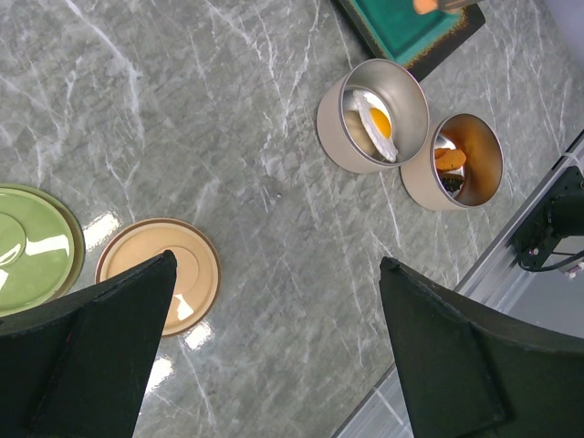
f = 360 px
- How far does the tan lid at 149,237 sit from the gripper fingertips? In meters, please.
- Something like 0.227 m.
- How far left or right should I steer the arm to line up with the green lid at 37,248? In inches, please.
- For the green lid at 37,248: 8.3 in to the left.
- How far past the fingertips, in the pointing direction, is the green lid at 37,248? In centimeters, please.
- Still 8.9 cm.
